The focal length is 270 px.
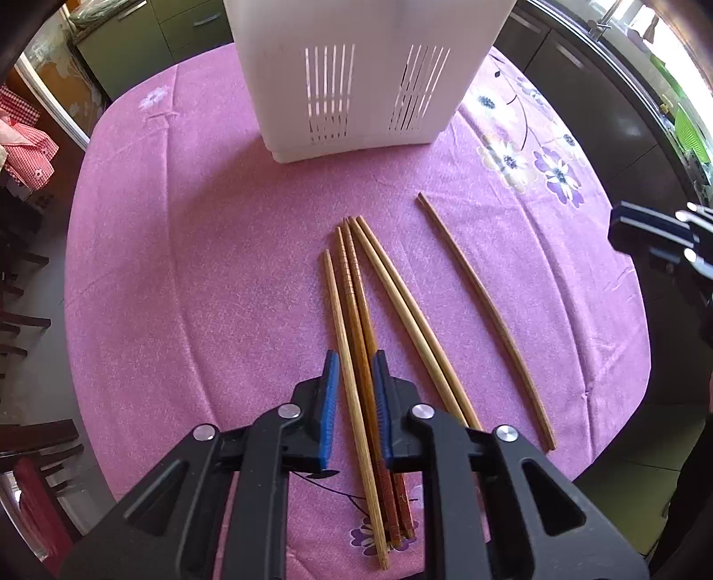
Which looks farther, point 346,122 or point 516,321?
point 516,321

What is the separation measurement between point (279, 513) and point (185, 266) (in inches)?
6.52

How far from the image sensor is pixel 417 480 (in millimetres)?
145

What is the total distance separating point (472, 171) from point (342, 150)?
0.345 ft

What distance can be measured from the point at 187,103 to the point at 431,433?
323 mm

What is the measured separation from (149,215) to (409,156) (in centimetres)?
20.8

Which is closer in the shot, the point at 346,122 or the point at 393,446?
the point at 393,446

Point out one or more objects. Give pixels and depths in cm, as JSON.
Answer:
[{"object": "single brown chopstick", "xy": [492, 312], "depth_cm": 16.8}, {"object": "pink flowered tablecloth", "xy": [179, 267], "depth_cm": 16.0}]

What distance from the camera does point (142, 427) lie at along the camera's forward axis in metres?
0.135

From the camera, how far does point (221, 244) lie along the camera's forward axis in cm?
16.5

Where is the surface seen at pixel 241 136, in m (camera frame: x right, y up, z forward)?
(-0.091, 0.127, 0.183)

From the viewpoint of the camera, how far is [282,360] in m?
0.155

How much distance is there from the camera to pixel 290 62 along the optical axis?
93 mm

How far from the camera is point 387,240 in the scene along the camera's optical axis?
6.83 inches

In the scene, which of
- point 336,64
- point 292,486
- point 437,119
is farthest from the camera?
point 437,119

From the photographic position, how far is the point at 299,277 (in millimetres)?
165

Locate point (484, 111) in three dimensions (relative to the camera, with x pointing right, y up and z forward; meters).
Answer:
(0.132, 0.183, 0.210)

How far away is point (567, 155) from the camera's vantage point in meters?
0.214
